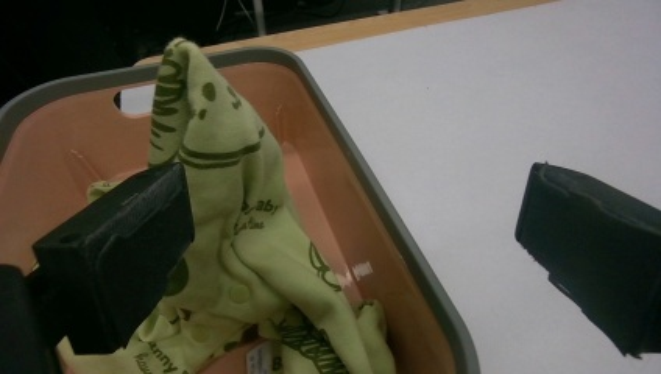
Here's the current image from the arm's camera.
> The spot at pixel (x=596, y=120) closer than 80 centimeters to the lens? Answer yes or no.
Yes
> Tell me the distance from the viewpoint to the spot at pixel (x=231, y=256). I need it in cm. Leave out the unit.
15.4
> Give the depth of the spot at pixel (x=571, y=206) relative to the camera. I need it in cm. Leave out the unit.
7.1
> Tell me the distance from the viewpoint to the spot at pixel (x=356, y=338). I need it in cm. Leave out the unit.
14.7
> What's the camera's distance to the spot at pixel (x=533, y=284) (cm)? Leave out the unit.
22.9
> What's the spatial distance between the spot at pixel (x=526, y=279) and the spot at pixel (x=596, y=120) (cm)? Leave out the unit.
24.5
